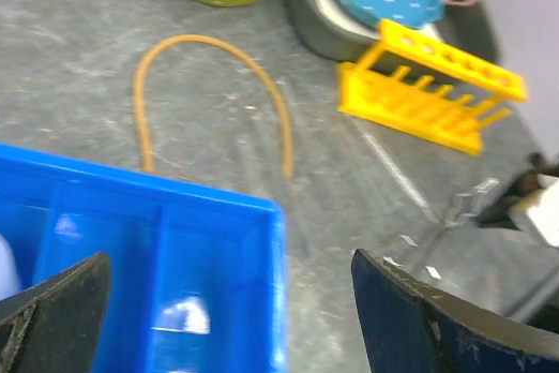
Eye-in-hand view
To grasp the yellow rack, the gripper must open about 4.6in.
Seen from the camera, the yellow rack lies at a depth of 21.9in.
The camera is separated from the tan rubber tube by 19.1in.
